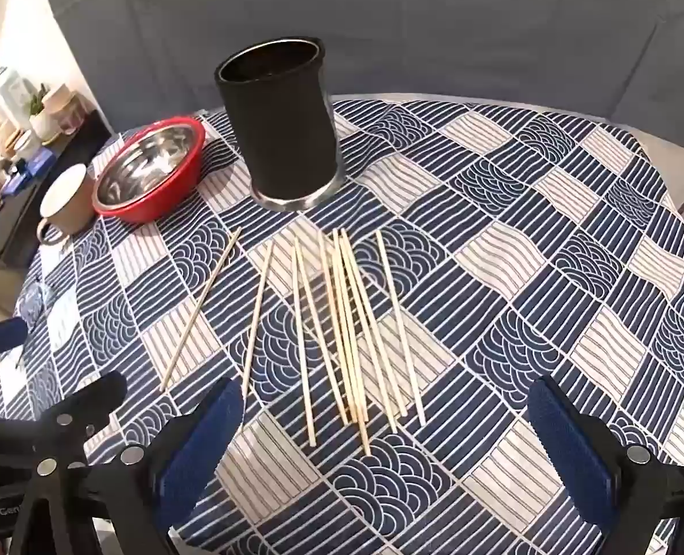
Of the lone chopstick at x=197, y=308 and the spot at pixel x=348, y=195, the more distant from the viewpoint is the spot at pixel x=348, y=195.
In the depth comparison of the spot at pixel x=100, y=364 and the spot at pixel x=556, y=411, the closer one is the spot at pixel x=556, y=411.
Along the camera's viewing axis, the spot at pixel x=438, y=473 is 23.5 cm out.
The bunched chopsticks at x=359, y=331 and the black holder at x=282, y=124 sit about 20.0 cm from each other.
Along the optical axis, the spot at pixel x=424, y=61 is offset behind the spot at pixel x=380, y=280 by 9.1 cm.
